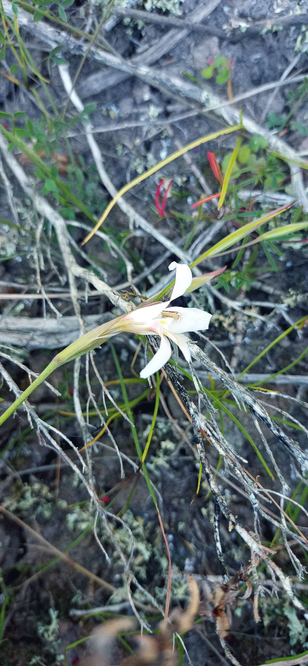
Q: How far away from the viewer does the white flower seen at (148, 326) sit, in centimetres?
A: 16.7 cm
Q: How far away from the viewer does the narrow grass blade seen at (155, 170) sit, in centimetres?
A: 21.4 cm
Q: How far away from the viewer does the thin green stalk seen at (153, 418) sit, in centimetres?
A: 21.0 cm
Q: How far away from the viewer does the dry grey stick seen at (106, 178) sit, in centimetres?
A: 26.1 cm
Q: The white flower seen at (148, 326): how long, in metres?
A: 0.075 m
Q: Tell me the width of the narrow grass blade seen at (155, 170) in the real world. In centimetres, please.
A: 0.3 cm
